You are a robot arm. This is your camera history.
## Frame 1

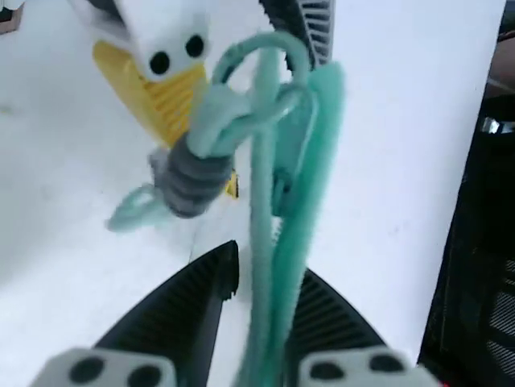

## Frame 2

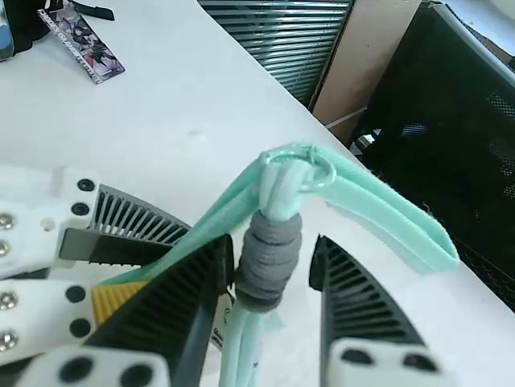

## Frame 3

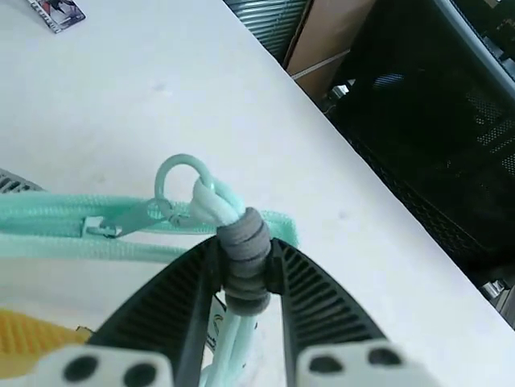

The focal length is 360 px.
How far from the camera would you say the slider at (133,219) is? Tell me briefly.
Approximately 6.2 inches.

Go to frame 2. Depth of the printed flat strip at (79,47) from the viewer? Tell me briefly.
17.2 inches, roughly.

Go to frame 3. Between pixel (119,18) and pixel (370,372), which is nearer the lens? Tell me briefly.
I'd say pixel (370,372).

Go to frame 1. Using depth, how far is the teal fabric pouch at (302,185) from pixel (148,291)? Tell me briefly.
My estimate is 8.9 inches.

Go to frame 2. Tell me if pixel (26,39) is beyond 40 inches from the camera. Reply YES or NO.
NO

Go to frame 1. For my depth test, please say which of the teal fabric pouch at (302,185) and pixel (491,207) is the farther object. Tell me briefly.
Farther: pixel (491,207)

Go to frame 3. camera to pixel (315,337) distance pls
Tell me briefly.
It's roughly 3.4 inches from the lens.

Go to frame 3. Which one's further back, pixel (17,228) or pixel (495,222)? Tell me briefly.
Pixel (495,222), by depth.

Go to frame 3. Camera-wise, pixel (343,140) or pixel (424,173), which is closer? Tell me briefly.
Pixel (343,140) is nearer the lens.

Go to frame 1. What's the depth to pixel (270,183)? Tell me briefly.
Roughly 4.6 inches.

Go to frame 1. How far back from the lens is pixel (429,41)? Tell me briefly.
It's about 17.2 inches away.

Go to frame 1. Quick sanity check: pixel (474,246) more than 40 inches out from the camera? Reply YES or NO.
NO

